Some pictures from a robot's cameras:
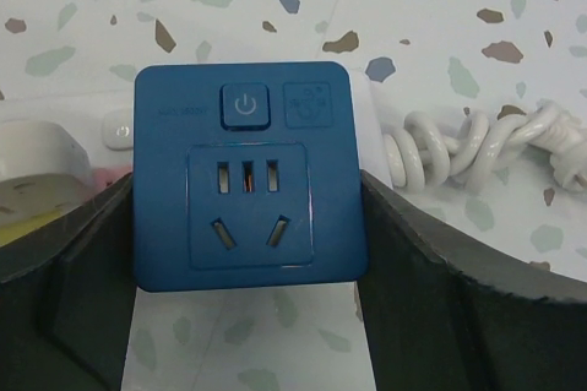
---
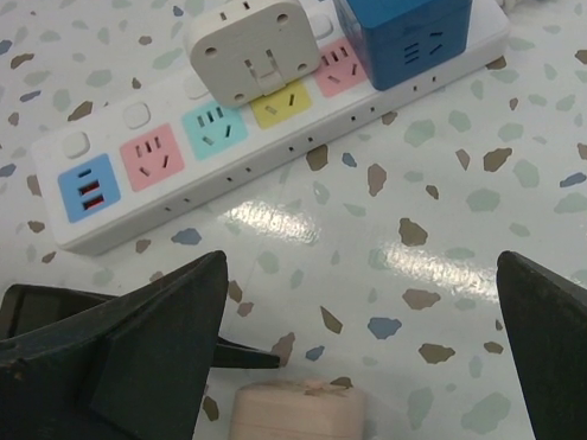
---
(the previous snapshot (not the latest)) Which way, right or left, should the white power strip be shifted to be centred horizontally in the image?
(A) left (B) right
(B) right
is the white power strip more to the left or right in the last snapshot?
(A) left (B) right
(A) left
